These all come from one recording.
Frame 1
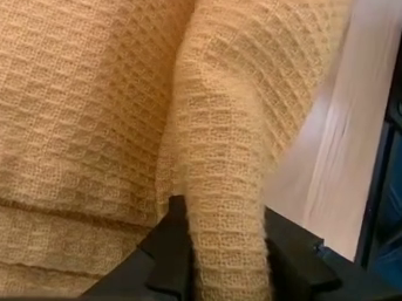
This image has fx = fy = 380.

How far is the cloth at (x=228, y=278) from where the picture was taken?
It's 7.1 cm away.
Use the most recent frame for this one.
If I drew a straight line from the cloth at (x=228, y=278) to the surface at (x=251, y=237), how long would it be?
~1.0 cm
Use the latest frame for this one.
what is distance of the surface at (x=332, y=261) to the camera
Maybe 6.9 cm.
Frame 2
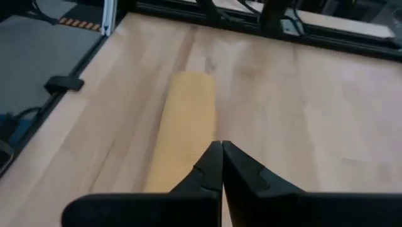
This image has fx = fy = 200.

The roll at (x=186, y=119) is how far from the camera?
Maybe 30.6 cm.
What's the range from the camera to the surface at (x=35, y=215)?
The surface at (x=35, y=215) sits about 22.5 cm away.
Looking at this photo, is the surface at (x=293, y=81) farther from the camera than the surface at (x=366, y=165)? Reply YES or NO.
YES.
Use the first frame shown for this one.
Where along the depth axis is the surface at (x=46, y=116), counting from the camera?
It's about 9.6 cm away.
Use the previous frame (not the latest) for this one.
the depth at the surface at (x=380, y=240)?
Close to 20.4 cm.
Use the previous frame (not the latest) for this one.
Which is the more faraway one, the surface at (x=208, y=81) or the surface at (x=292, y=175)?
The farther one is the surface at (x=292, y=175).
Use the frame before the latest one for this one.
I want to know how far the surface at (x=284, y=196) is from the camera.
It's about 16.3 cm away.
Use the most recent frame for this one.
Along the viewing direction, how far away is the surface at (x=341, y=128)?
The surface at (x=341, y=128) sits about 34.9 cm away.
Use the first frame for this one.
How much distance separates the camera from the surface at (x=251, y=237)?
About 7.6 cm from the camera.
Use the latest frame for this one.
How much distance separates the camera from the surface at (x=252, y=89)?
Estimated at 38.0 cm.
